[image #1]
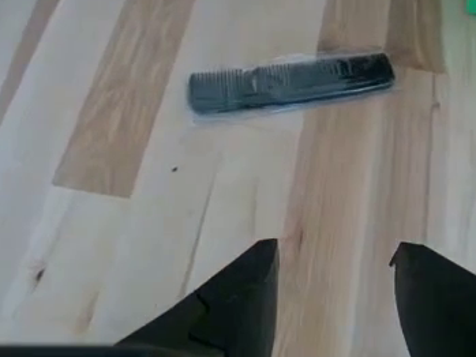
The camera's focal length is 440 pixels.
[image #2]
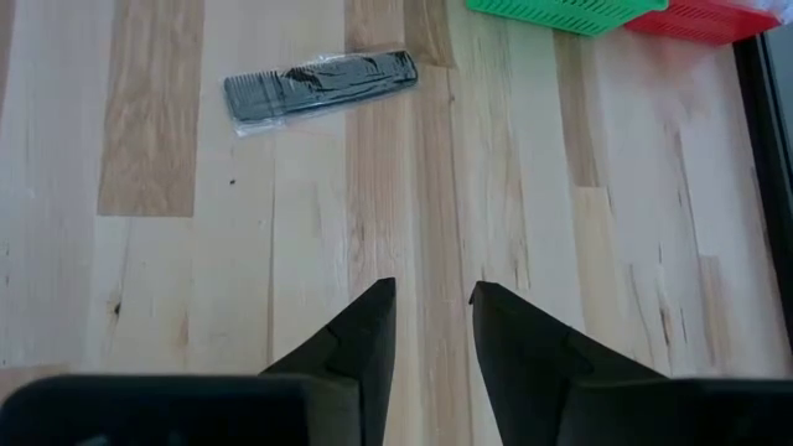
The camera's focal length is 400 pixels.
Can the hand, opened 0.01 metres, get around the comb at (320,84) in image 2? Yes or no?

no

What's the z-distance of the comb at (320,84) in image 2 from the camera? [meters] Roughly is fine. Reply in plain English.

Along the camera's viewing axis, the comb at (320,84) in image 2 is 0.26 metres out.

